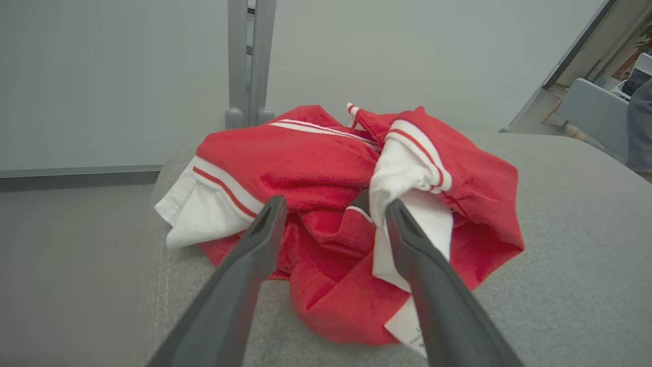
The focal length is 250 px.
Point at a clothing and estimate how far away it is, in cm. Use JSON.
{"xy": [304, 158], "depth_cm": 16.2}
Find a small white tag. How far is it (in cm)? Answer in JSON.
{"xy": [401, 325], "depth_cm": 13.1}
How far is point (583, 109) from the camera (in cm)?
177.3
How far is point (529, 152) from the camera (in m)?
0.463
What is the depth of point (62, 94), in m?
0.431
